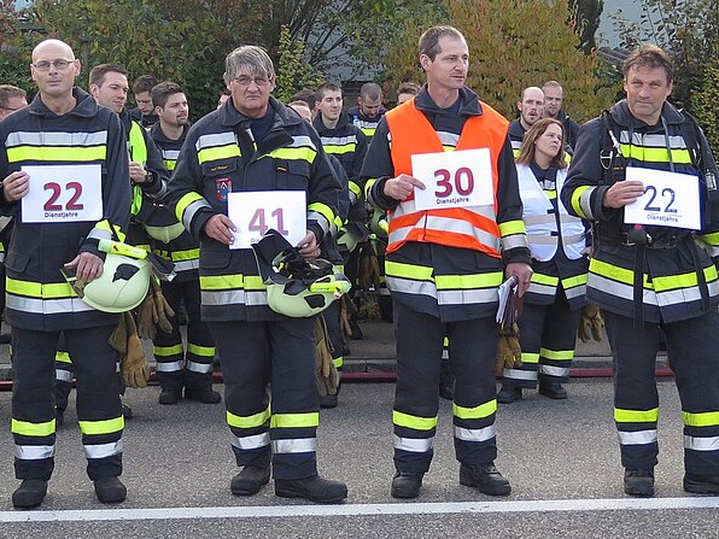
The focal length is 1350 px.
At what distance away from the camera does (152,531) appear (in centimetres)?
567

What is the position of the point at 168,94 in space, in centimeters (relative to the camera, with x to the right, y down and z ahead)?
(-124, -114, 879)

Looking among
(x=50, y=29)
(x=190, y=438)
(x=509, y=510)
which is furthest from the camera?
(x=50, y=29)

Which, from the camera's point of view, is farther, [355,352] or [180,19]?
[180,19]

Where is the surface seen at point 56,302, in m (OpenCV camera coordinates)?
(-1.35, 0.14, 6.03)

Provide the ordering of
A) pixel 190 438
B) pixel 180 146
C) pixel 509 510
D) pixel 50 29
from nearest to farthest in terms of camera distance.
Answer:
pixel 509 510 → pixel 190 438 → pixel 180 146 → pixel 50 29

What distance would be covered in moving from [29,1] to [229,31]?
377 centimetres

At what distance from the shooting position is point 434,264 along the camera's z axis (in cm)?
612

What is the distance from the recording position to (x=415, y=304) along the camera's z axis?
6.12 metres

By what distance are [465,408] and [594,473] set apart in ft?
2.78

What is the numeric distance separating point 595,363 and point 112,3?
6603mm

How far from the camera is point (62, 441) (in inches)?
293

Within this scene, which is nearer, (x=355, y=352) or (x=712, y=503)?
(x=712, y=503)

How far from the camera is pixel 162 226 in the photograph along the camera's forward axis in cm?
846

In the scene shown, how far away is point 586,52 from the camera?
53.5 ft

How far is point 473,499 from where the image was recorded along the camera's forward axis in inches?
241

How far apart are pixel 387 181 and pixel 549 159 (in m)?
2.79

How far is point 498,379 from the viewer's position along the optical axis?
908 centimetres

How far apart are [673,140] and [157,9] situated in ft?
28.2

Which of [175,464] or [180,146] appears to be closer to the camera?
[175,464]

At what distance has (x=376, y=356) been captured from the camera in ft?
33.0

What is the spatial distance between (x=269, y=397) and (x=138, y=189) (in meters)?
1.69

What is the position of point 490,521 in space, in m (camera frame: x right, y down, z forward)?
(0.56, 1.08, 5.76)
